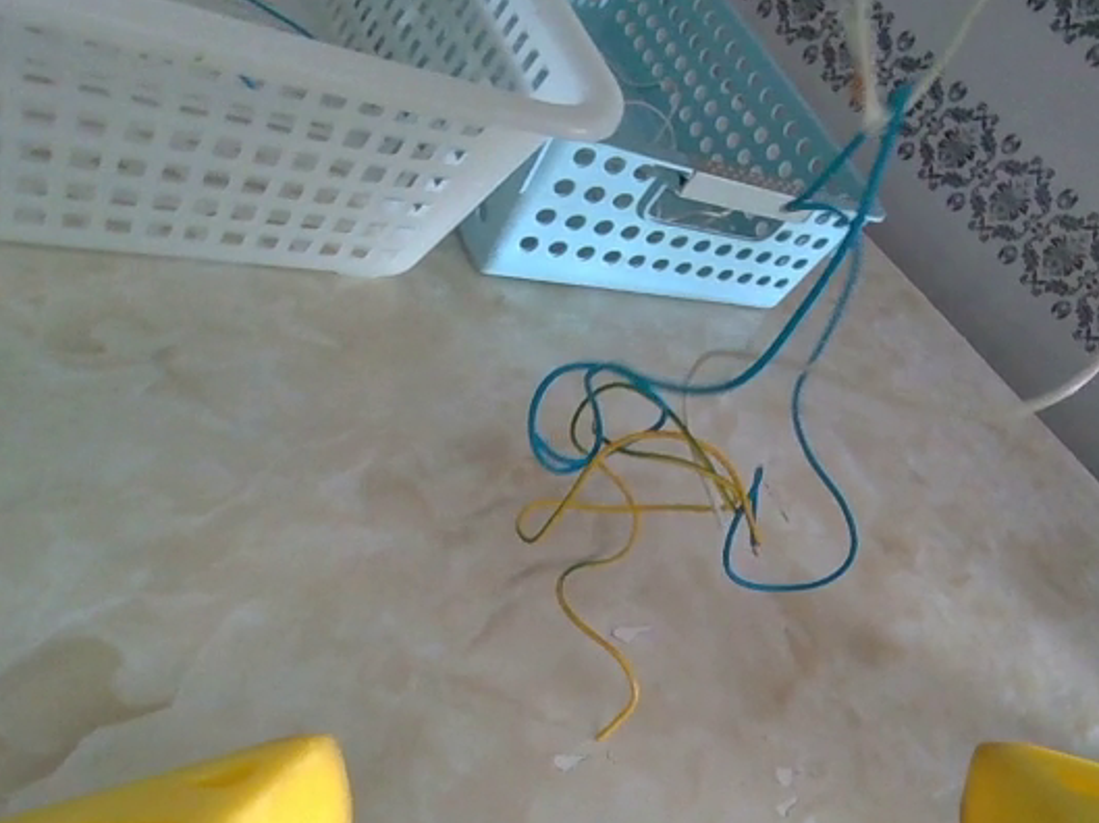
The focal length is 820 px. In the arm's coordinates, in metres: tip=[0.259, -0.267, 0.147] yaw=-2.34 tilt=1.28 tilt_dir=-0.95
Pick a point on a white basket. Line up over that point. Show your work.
White basket: pixel (171, 123)
Where the gripper would land: below the image
Offset right in the image ≈ -0.110 m
Offset up in the image ≈ 0.165 m
Image right, in the arm's axes = (cos(yaw), sin(yaw)) = (cos(-2.34), sin(-2.34)) = (-0.696, -0.718)
Image up, in the arm's axes = (-sin(yaw), cos(yaw)) = (0.718, -0.696)
Move = offset right × image right + offset up × image up = -0.110 × (-0.696, -0.718) + 0.165 × (0.718, -0.696) = (0.195, -0.036) m
Target = tip + move = (0.259, -0.267) + (0.195, -0.036) = (0.454, -0.303) m
Length of the move = √(0.195² + (-0.036)²) = 0.198 m
Lined up before the move (within 0.02 m)? 0.198 ≥ 0.02, so no
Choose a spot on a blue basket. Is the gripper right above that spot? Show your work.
Blue basket: pixel (669, 206)
Where the gripper would land: below the image
Offset right in the image ≈ 0.042 m
Offset up in the image ≈ 0.283 m
Image right, in the arm's axes = (cos(yaw), sin(yaw)) = (cos(-2.34), sin(-2.34)) = (-0.696, -0.718)
Image up, in the arm's axes = (-sin(yaw), cos(yaw)) = (0.718, -0.696)
Move = offset right × image right + offset up × image up = 0.042 × (-0.696, -0.718) + 0.283 × (0.718, -0.696) = (0.174, -0.227) m
Target = tip + move = (0.259, -0.267) + (0.174, -0.227) = (0.433, -0.494) m
Length of the move = √(0.174² + (-0.227)²) = 0.286 m
Lined up (within 0.02 m)? 0.286 ≥ 0.02, so no
